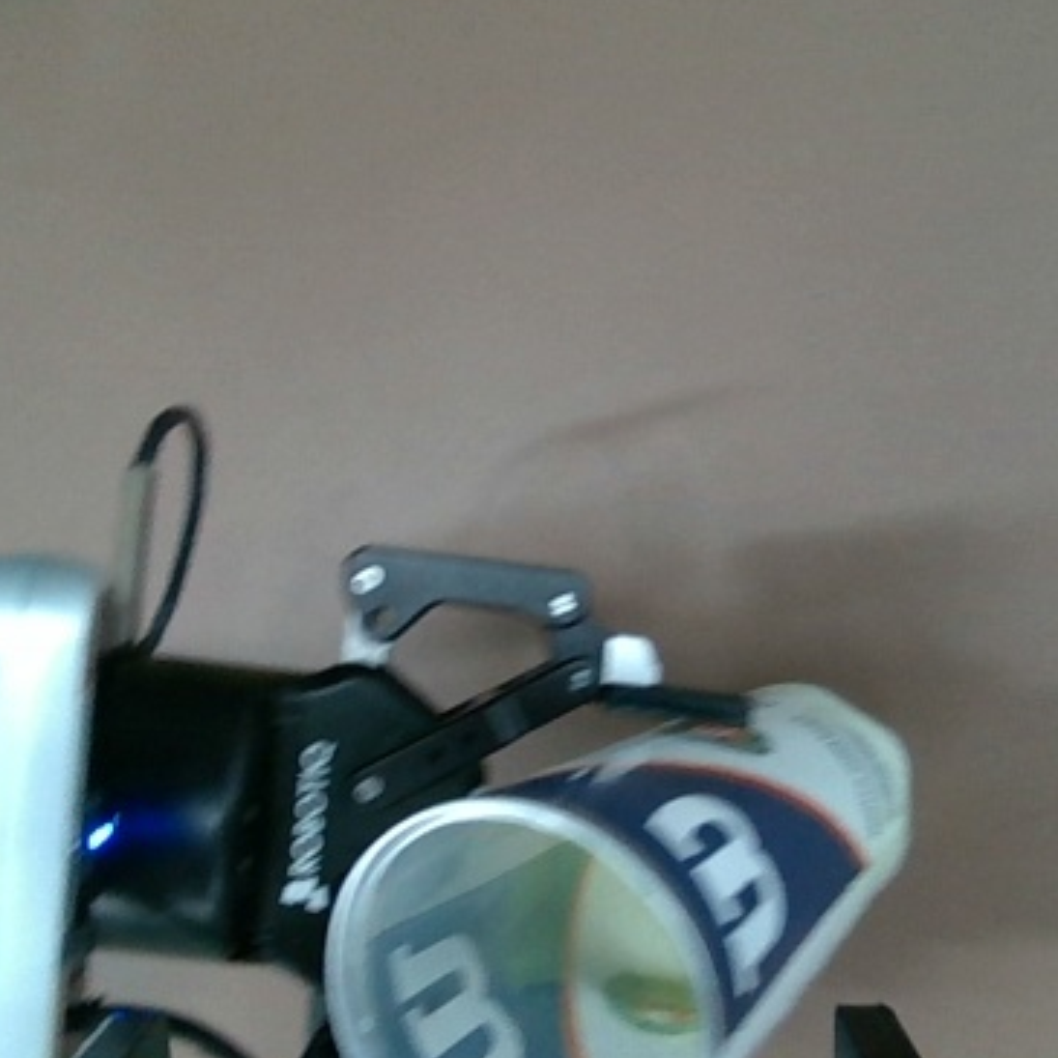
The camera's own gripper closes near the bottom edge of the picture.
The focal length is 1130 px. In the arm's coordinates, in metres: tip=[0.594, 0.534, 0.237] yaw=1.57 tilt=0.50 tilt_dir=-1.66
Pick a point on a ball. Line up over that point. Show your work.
Ball: pixel (653, 1004)
Spot straight below the gripper: (881, 752)
Gap right in the picture ≈ -0.011 m
Gap up in the picture ≈ -0.028 m
Picture right, in the arm's axes = (cos(yaw), sin(yaw)) = (cos(1.57), sin(1.57)) = (0.001, 1.000)
Picture up, in the arm's axes = (-sin(yaw), cos(yaw)) = (-1.000, 0.001)
Move = gap right × picture right + gap up × picture up = -0.011 × (0.001, 1.000) + (-0.028) × (-1.000, 0.001) = (0.028, -0.011) m
New position = tip + move = (0.594, 0.534) + (0.028, -0.011) = (0.622, 0.523) m
Distance to move = √(0.028² + (-0.011)²) = 0.030 m
Lined up before the move (within 0.02 m)? 0.030 ≥ 0.02, so no
